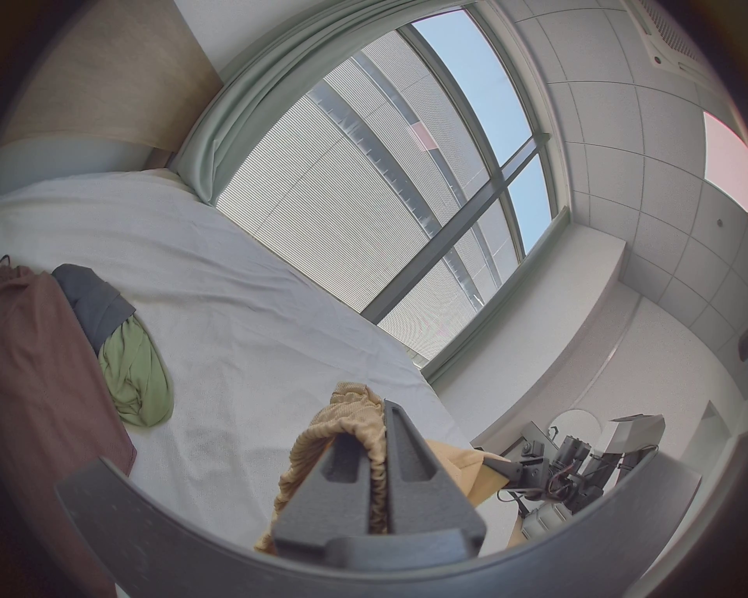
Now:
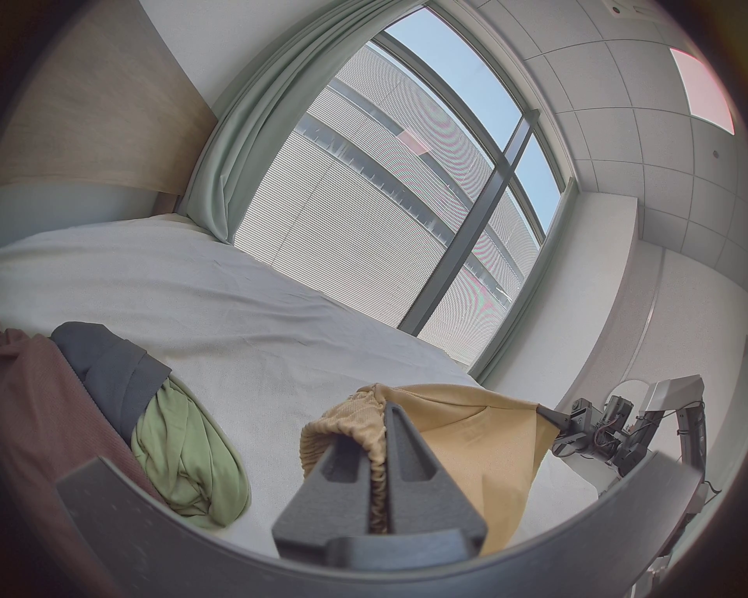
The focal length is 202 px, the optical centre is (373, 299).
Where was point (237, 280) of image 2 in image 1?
[208, 242]
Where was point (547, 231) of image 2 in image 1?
[528, 251]
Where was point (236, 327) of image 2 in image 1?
[195, 285]
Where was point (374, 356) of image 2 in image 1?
[320, 332]
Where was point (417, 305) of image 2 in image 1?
[383, 294]
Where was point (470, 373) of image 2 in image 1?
[423, 369]
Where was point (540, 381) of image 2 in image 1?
[490, 390]
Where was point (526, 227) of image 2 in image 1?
[509, 241]
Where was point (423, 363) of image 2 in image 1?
[371, 349]
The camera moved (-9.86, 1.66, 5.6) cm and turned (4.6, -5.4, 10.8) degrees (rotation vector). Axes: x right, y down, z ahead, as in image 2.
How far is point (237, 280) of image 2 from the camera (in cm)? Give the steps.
In image 1: (208, 242)
Lens distortion: too large to triangulate
Estimated depth ≈ 54.6 cm
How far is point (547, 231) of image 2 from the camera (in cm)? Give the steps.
In image 1: (528, 251)
Lens distortion: too large to triangulate
Estimated depth ≈ 174.3 cm
